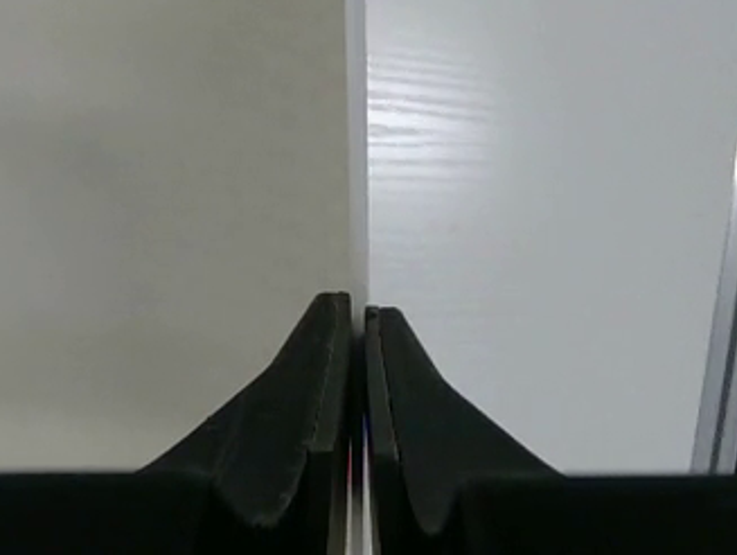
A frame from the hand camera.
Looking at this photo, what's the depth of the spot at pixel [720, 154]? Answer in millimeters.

356 mm.

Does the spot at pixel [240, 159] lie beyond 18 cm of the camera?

Yes.

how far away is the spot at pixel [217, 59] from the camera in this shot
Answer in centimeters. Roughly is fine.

21 cm.

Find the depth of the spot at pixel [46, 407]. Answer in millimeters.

248 mm.

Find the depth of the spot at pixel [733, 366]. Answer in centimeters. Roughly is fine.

39 cm.

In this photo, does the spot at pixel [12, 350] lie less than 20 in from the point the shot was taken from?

Yes.

